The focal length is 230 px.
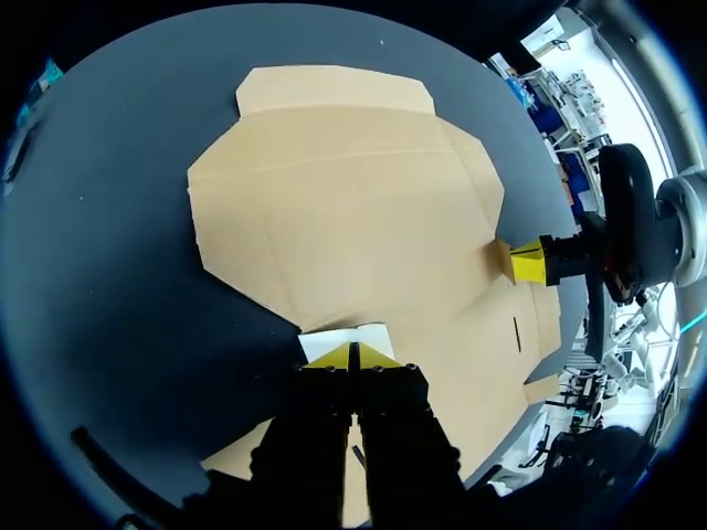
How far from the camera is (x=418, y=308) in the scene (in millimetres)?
143

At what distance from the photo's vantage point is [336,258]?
127 millimetres

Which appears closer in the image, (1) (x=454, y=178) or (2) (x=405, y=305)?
(2) (x=405, y=305)

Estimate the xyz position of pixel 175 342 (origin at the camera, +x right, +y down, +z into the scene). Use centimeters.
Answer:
(-9.2, 4.3, 8.7)

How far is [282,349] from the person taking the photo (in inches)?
4.30

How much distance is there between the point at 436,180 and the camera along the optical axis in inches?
6.76

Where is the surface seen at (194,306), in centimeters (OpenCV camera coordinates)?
(-8.0, 2.4, 9.5)

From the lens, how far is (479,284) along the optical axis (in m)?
0.173

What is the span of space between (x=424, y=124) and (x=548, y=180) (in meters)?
0.363

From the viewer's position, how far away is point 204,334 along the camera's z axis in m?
0.095

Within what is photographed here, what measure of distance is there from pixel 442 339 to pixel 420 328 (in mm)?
23

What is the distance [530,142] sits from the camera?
0.335m

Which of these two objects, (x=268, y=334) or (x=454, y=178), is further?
(x=454, y=178)

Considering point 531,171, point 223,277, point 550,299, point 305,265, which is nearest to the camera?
point 223,277

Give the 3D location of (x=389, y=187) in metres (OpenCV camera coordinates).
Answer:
(0.023, -0.049, 0.151)

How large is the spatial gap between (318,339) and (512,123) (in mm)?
472

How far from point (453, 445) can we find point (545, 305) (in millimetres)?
188

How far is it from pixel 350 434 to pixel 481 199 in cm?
21.7

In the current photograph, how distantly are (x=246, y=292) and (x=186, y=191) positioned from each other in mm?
68

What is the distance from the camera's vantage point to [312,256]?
0.398 ft

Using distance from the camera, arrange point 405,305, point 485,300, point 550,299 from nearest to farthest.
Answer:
1. point 405,305
2. point 485,300
3. point 550,299

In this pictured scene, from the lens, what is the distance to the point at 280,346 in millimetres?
109

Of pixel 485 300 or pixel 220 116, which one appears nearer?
pixel 220 116
